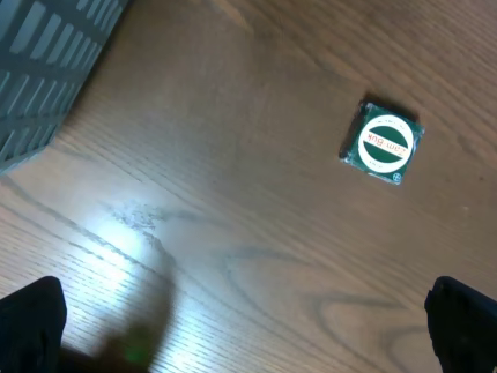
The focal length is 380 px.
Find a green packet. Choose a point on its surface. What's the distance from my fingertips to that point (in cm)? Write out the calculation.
Where the fingertips would meet: at (239, 300), depth ≈ 9.5 cm
Green packet: at (380, 147), depth ≈ 36.2 cm
Ahead = object depth - fingertip depth = 36.2 - 9.5 = 26.7 cm
Right of the fingertips ≈ 13.4 cm
Down from the fingertips ≈ -5.3 cm
Distance = √(ahead² + right² + down²) = √(26.7² + 13.4² + (-5.3)²) = 30.3 cm
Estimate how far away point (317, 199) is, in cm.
39.2
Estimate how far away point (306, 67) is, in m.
0.38
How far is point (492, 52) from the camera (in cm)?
39.0
